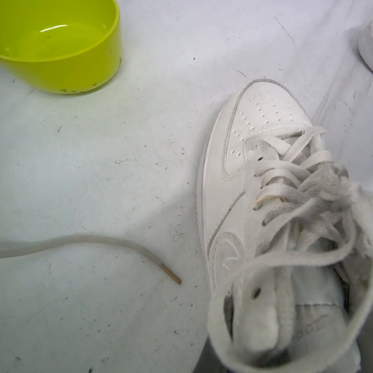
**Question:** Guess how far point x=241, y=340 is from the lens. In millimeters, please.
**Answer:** 60

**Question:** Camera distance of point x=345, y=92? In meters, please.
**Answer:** 0.221

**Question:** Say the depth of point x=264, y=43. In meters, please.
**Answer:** 0.255

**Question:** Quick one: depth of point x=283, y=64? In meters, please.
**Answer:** 0.241

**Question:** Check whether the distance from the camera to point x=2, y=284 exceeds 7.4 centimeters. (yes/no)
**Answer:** Yes.

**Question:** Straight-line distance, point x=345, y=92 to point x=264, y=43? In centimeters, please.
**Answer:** 12.0

